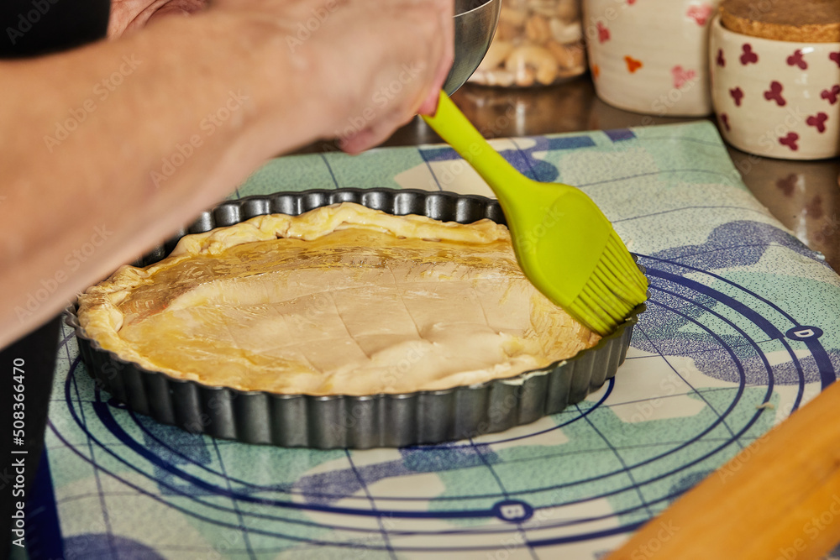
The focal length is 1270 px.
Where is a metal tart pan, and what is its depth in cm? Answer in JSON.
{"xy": [351, 410], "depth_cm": 55.5}
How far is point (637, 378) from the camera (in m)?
0.631
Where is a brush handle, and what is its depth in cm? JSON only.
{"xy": [473, 147], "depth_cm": 60.3}
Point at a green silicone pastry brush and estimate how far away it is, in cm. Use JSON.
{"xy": [553, 232], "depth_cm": 63.1}
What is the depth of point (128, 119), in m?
0.415
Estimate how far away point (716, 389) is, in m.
0.620
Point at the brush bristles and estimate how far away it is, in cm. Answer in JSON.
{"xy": [611, 290], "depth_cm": 63.9}
